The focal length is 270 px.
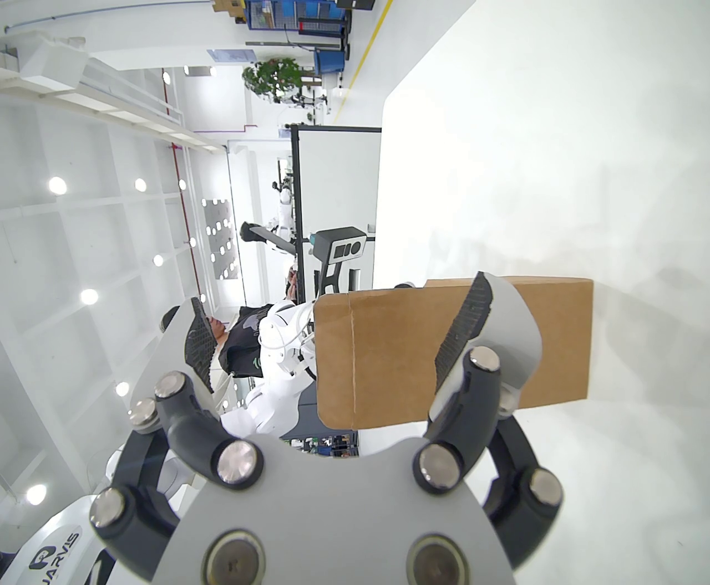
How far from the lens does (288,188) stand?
211.3 cm

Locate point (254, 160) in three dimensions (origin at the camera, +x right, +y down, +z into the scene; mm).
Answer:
(-2030, -2753, 5935)

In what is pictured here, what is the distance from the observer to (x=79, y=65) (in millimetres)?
3006

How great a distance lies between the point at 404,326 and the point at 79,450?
5.608 metres

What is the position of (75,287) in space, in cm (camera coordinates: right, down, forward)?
(-402.8, 7.9, 379.3)

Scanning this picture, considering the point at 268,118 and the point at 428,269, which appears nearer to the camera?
the point at 428,269

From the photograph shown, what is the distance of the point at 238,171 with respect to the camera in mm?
5971

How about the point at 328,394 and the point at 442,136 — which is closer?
the point at 328,394

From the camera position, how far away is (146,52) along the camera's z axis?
3.634 metres

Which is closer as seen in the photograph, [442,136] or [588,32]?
[588,32]

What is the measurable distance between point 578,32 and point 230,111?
700.0cm

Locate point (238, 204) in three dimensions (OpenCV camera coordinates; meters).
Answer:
(-2.462, -1.806, 6.164)

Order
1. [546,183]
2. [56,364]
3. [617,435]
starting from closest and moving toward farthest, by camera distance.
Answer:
[617,435], [546,183], [56,364]

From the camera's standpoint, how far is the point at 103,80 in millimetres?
3711

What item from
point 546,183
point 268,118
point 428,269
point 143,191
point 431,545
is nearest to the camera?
point 431,545

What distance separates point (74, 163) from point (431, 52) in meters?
5.538

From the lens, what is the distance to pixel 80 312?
3.808m

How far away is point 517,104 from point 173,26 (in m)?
5.476

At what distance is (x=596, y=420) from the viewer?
0.511 feet

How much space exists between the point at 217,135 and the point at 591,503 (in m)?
7.186

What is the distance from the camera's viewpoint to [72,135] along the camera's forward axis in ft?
12.022

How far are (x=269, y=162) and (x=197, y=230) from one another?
2303 millimetres

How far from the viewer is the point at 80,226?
12.599 feet
